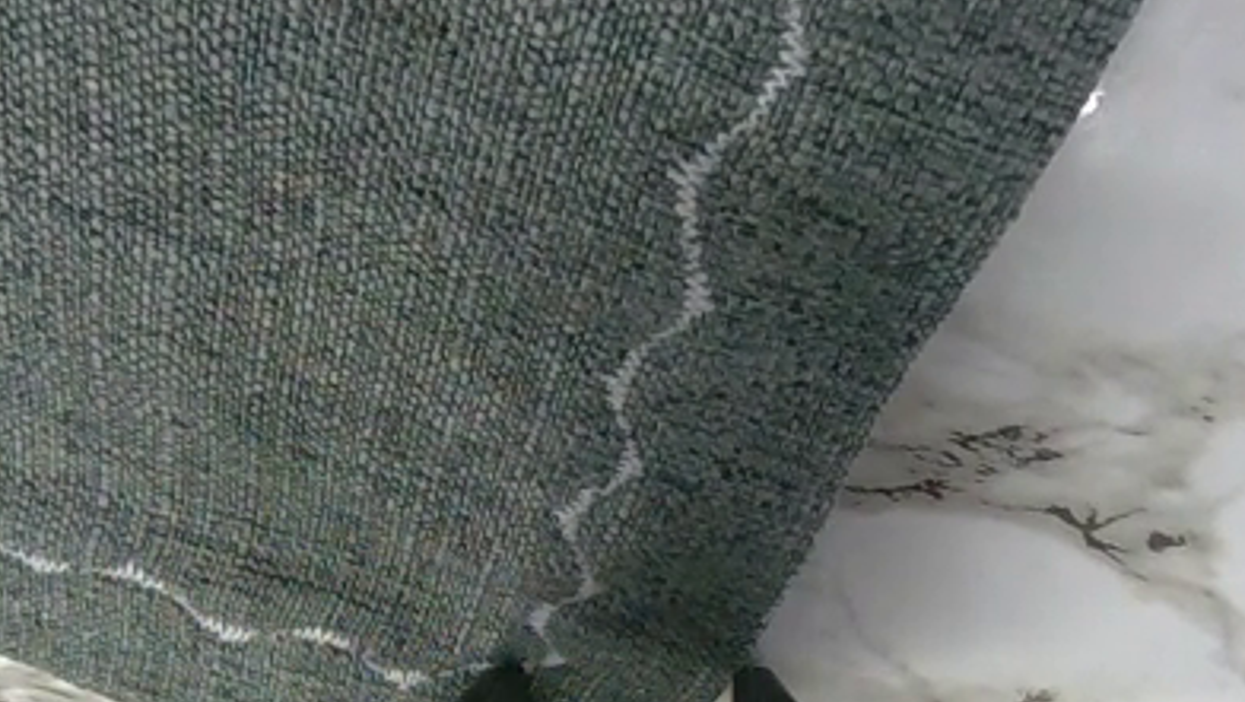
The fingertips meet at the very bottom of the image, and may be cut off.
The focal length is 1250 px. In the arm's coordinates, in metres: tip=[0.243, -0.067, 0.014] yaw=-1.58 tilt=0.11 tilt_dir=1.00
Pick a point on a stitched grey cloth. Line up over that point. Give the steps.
Stitched grey cloth: pixel (293, 246)
Where the gripper would land: (628, 691)
Error right in the image ~ -0.027 m
Error up in the image ~ 0.062 m
Image right, in the arm's axes = (cos(yaw), sin(yaw)) = (cos(-1.58), sin(-1.58)) = (-0.009, -1.000)
Image up, in the arm's axes = (-sin(yaw), cos(yaw)) = (1.000, -0.009)
Move = error right * image right + error up * image up = -0.027 * (-0.009, -1.000) + 0.062 * (1.000, -0.009) = (0.062, 0.026) m
New position = tip + move = (0.243, -0.067) + (0.062, 0.026) = (0.305, -0.041) m
Length of the move = sqrt(0.062**2 + 0.026**2) = 0.067 m
Lined up before moving (within 0.02 m)? 0.067 >= 0.02, so no
